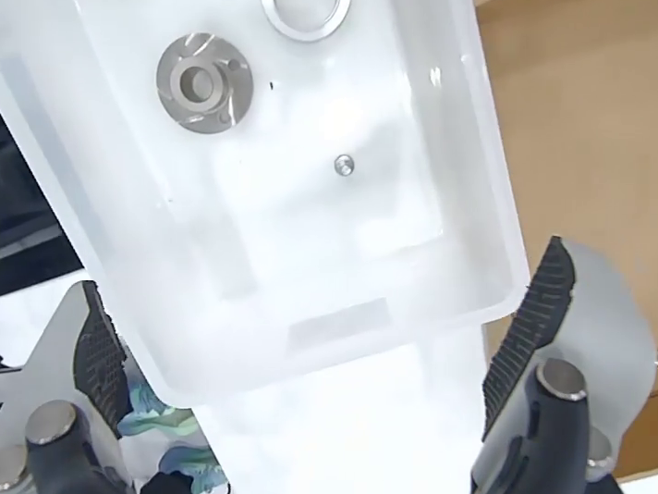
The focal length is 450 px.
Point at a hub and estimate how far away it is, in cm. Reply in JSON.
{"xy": [204, 84], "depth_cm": 25.2}
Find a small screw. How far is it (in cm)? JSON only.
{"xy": [341, 163], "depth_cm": 28.3}
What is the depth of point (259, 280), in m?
0.316
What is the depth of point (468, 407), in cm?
35.3
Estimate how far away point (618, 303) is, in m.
0.092
